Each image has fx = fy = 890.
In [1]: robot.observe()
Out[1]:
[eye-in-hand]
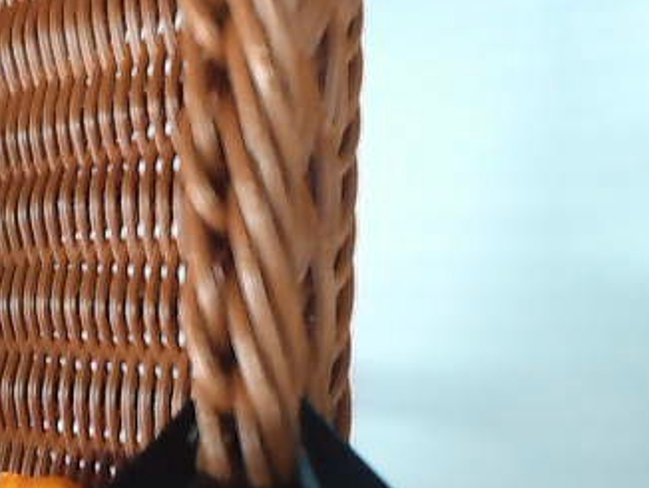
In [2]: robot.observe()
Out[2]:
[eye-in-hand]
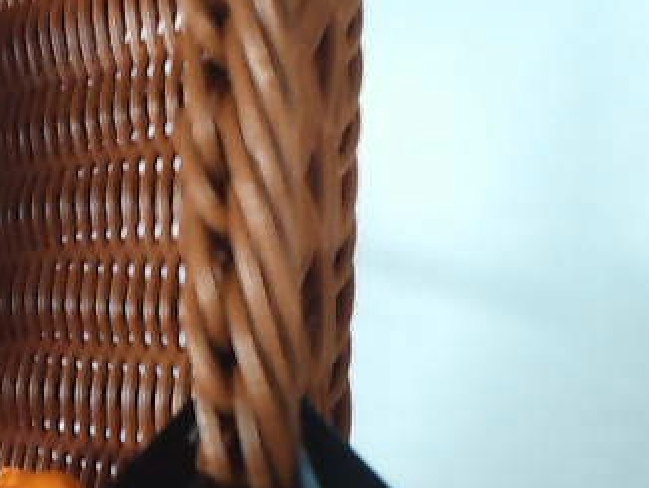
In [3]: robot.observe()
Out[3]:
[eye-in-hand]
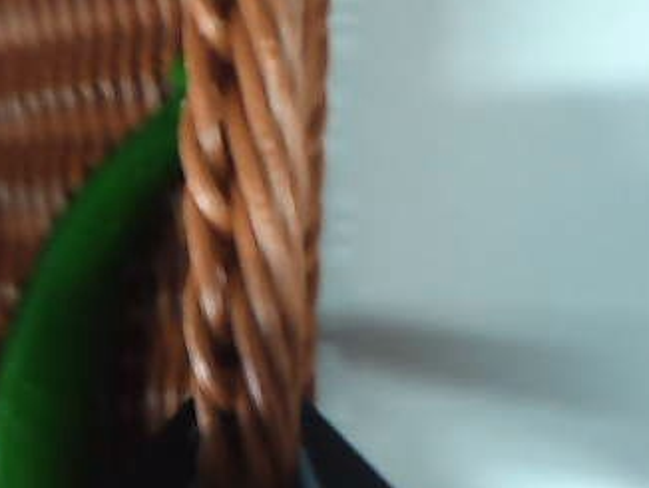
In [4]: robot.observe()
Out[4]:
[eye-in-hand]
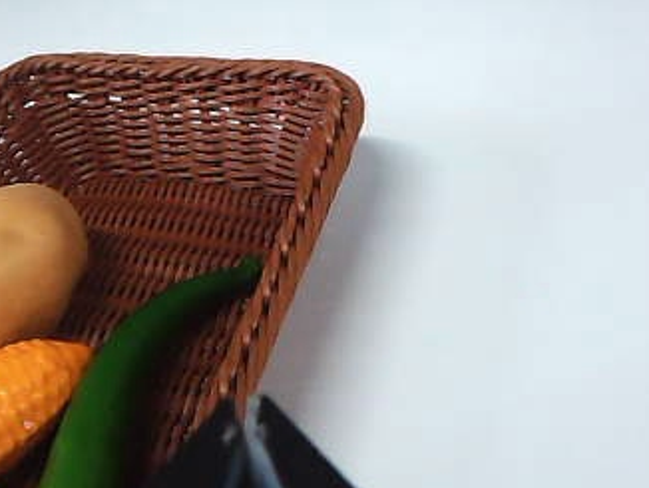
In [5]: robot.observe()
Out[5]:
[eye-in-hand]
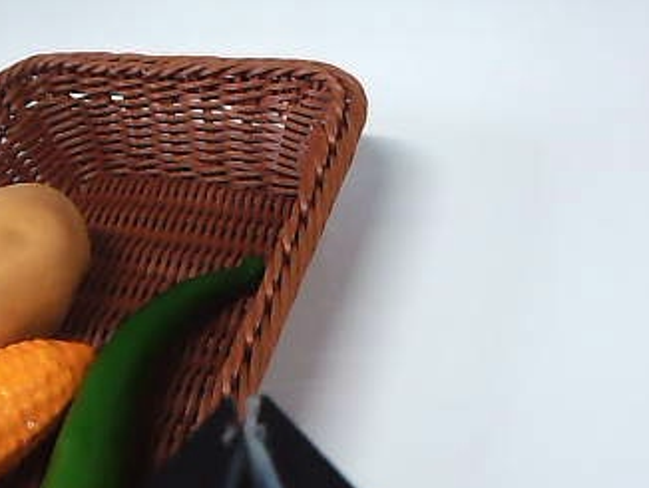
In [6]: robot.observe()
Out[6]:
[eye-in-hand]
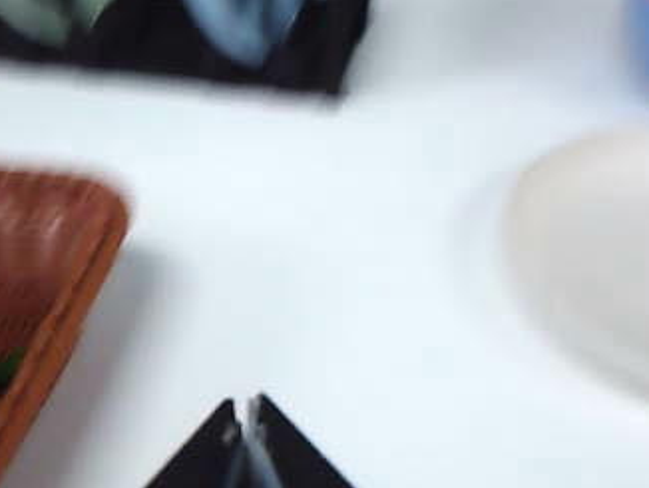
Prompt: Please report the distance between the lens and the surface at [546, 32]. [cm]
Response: About 68.1 centimeters

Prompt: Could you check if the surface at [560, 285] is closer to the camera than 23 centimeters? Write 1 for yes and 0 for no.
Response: 0

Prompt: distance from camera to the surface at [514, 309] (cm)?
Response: About 45.3 centimeters

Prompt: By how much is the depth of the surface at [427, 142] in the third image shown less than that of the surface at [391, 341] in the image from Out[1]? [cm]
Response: 12.1 centimeters

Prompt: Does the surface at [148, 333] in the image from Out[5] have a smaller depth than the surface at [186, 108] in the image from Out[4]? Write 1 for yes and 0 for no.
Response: 1

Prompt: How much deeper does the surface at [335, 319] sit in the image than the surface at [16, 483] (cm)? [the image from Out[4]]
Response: About 5.2 centimeters

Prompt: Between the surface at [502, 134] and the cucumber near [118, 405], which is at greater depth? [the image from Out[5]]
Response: The surface at [502, 134]

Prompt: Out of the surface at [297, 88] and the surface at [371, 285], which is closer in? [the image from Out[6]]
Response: The surface at [371, 285]

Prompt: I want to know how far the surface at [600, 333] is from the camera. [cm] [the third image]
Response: About 16.9 centimeters

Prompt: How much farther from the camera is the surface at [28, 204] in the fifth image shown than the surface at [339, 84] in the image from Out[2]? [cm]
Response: 23.0 centimeters

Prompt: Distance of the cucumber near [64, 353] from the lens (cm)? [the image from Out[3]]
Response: About 15.6 centimeters

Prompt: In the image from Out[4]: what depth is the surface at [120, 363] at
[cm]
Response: About 32.8 centimeters

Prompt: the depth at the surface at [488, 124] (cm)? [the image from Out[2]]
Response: About 30.6 centimeters

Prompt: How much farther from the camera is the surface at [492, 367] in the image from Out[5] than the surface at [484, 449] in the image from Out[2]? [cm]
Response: 7.8 centimeters

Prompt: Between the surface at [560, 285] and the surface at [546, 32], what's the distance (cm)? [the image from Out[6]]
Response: About 29.0 centimeters

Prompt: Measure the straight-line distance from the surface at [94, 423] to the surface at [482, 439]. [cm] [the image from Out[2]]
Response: About 12.9 centimeters

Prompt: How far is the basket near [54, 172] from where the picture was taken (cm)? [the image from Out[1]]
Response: About 21.4 centimeters

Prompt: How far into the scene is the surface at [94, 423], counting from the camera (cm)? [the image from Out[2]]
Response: About 20.3 centimeters

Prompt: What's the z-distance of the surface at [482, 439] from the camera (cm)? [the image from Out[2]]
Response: About 28.1 centimeters

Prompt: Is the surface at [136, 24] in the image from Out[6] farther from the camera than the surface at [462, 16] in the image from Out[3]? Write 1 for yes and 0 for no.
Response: 1

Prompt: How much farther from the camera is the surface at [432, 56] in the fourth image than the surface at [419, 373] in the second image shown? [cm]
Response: 21.0 centimeters

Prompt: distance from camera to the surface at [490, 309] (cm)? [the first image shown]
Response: About 28.9 centimeters

